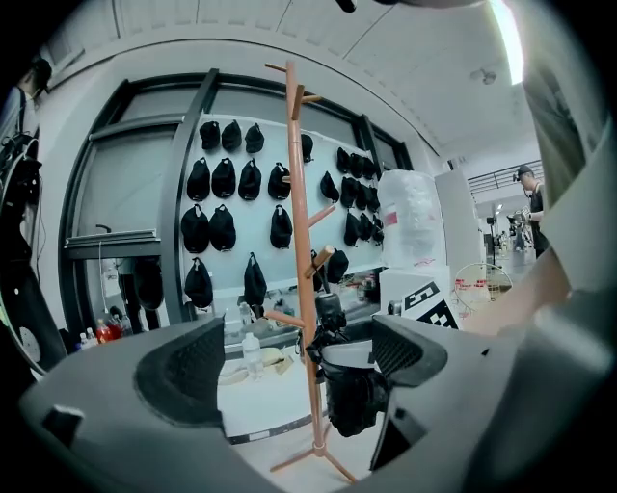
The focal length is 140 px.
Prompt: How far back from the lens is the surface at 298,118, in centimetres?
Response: approximately 30.7 centimetres

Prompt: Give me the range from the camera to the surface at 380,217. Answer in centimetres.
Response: approximately 131.2 centimetres

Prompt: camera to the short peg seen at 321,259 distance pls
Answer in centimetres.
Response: approximately 23.8 centimetres

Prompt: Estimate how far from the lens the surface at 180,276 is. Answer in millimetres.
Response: approximately 606 millimetres

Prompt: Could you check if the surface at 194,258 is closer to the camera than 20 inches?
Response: nope

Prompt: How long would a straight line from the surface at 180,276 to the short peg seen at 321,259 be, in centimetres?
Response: approximately 78.2 centimetres

